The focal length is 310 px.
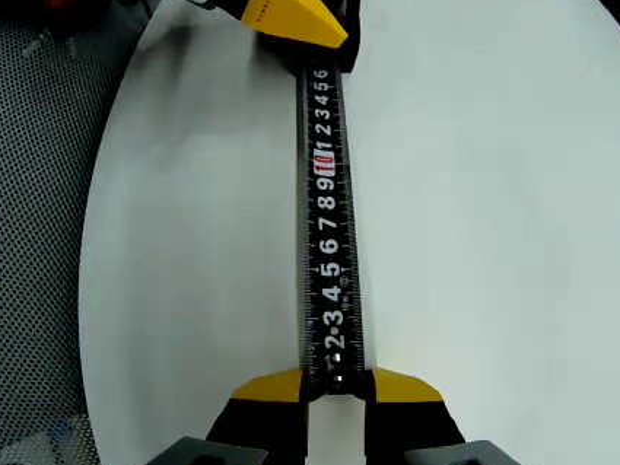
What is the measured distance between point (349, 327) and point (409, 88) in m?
0.14

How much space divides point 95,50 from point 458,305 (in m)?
0.32

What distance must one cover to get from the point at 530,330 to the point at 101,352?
0.773 ft

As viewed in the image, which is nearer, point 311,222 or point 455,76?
point 311,222

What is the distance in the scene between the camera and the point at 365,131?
15.7 cm

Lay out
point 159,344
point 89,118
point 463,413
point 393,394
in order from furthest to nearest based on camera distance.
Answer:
point 89,118 → point 159,344 → point 463,413 → point 393,394

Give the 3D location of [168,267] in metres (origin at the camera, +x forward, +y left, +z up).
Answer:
(0.150, 0.074, -0.019)

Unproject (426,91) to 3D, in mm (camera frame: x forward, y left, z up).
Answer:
(160, -68, 84)

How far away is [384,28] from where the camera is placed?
176 mm

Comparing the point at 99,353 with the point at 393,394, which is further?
the point at 99,353

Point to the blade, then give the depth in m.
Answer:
(330, 225), 0.128 m

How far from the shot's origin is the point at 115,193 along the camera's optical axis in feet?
0.54

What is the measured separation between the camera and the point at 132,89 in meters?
0.19

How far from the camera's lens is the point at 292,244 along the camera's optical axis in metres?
0.15

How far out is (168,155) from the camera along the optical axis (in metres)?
0.17

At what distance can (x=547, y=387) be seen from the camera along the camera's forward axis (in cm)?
11.4

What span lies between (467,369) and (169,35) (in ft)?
1.01

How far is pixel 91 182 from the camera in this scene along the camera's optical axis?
171 mm
